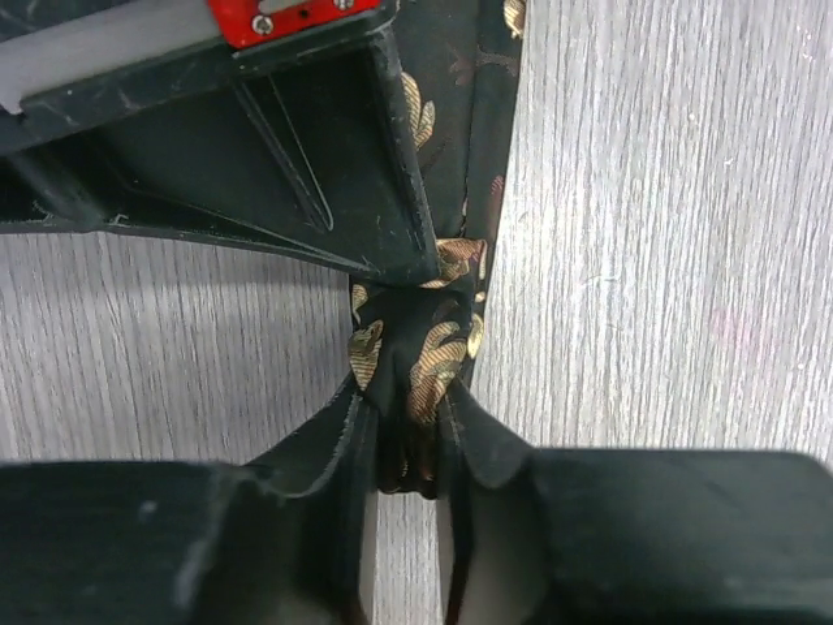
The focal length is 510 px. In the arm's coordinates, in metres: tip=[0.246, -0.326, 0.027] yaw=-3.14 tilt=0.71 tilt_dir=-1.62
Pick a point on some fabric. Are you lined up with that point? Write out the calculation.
Fabric: at (414, 341)
Going straight down, the gripper lands at: (406, 377)
Offset right in the image ≈ 0.001 m
Offset up in the image ≈ 0.015 m
Image right, in the arm's axes = (cos(yaw), sin(yaw)) = (cos(-3.14), sin(-3.14)) = (-1.000, -0.002)
Image up, in the arm's axes = (-sin(yaw), cos(yaw)) = (0.002, -1.000)
Move = offset right × image right + offset up × image up = 0.001 × (-1.000, -0.002) + 0.015 × (0.002, -1.000) = (-0.001, -0.015) m
New position = tip + move = (0.246, -0.326) + (-0.001, -0.015) = (0.245, -0.341) m
Length of the move = √((-0.001)² + (-0.015)²) = 0.015 m
Lined up (within 0.02 m)? 0.015 < 0.02, so yes
